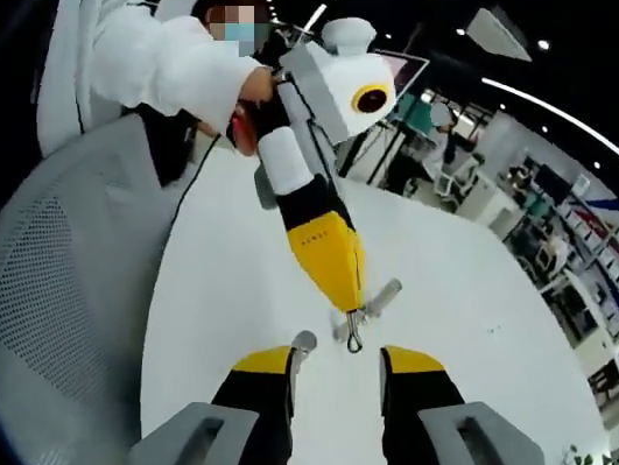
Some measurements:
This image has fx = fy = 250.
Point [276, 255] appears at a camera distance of 0.36 m.
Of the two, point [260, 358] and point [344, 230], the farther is point [344, 230].
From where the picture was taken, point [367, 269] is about 0.40 m away.
